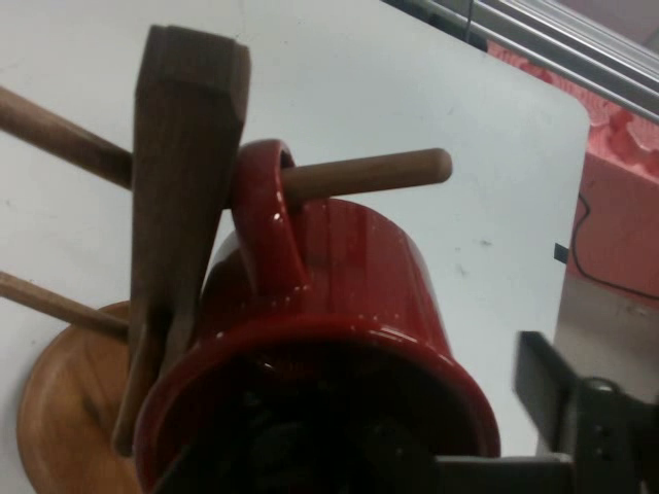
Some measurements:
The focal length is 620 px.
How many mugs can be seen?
One mug

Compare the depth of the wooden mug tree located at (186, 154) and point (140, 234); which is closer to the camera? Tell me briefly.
Looks like the wooden mug tree located at (186, 154).

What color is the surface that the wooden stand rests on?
White

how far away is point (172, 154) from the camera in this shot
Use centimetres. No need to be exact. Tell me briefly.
Its depth is about 14 centimetres.

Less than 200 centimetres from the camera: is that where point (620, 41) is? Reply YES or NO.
YES.

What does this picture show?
A red mug hangs by its handle from a peg of a wooden mug tree on a white surface, with part of a dark gripper in view at the bottom.

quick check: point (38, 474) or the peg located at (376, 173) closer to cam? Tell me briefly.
The peg located at (376, 173).

